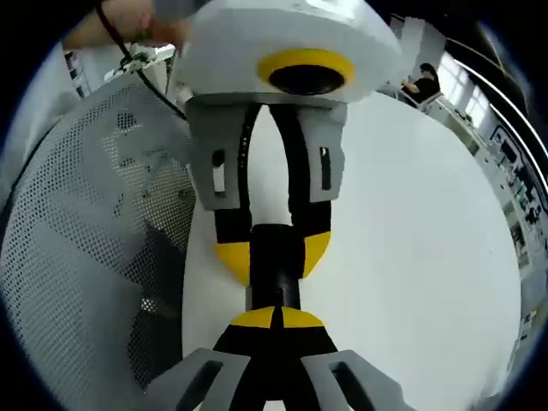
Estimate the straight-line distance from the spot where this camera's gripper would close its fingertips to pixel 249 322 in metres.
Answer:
0.050

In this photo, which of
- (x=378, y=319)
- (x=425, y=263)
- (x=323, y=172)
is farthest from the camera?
(x=425, y=263)

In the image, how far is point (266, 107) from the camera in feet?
1.001

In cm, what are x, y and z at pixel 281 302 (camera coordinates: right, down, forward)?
(0.4, 6.1, 12.3)

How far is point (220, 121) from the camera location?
0.082 metres

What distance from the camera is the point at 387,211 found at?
20.0 centimetres

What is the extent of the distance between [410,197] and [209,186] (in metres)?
0.273

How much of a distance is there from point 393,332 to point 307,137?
0.642ft

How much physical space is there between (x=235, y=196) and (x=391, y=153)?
1.022 feet

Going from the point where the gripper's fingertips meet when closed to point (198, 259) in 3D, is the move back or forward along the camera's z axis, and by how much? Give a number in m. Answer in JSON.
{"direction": "forward", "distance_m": 0.026}

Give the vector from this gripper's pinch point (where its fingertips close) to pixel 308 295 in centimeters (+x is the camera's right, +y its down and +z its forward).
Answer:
(1.8, 1.2, 2.0)

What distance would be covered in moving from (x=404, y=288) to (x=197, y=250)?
0.222m

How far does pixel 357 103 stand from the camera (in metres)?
0.382

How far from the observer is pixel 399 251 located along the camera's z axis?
17.4cm

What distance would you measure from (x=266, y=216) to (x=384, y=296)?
5.87 inches

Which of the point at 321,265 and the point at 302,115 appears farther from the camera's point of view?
the point at 321,265

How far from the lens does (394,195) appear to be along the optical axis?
21.6 centimetres

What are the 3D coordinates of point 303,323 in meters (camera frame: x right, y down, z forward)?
(0.015, 0.055, 0.084)

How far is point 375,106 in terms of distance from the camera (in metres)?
0.397

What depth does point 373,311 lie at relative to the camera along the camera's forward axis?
0.461ft

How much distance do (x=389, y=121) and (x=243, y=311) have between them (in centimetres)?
51.6

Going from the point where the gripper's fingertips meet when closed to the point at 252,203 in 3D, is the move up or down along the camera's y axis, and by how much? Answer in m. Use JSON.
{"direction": "up", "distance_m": 0.072}

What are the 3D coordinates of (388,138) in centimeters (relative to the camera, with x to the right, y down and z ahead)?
(23.8, -17.1, 30.0)

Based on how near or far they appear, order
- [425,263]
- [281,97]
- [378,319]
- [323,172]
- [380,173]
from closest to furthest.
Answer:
1. [281,97]
2. [323,172]
3. [378,319]
4. [425,263]
5. [380,173]

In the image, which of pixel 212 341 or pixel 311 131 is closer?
pixel 311 131

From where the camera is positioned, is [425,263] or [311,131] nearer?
[311,131]

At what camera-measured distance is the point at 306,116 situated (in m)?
0.089
